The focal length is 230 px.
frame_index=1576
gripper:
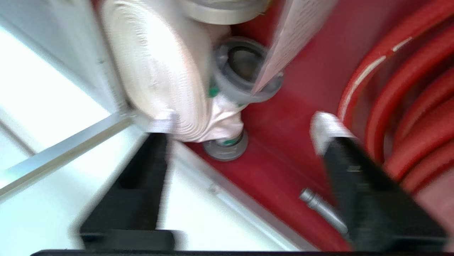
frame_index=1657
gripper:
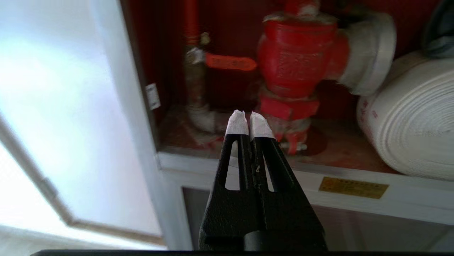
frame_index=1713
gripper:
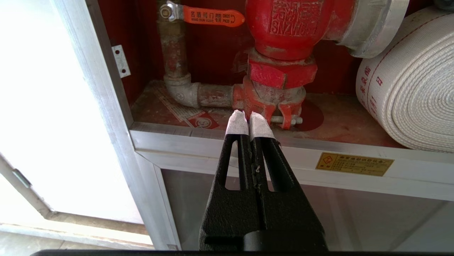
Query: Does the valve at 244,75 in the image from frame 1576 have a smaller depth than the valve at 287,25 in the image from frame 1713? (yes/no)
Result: No.
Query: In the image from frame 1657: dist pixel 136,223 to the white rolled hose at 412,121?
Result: 1.053 m.
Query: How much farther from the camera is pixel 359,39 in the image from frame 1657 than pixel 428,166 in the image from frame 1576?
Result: 0.089 m.
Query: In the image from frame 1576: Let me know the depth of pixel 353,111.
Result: 0.275 m.
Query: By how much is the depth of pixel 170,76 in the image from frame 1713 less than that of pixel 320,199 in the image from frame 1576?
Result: 0.103 m.
